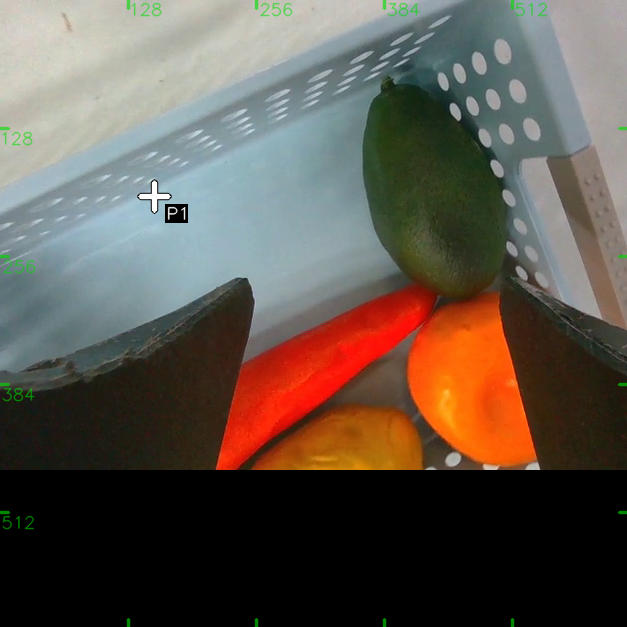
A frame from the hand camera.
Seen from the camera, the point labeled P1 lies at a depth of 19.0 cm.
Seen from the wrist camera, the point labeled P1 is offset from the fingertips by 10.0 cm left.
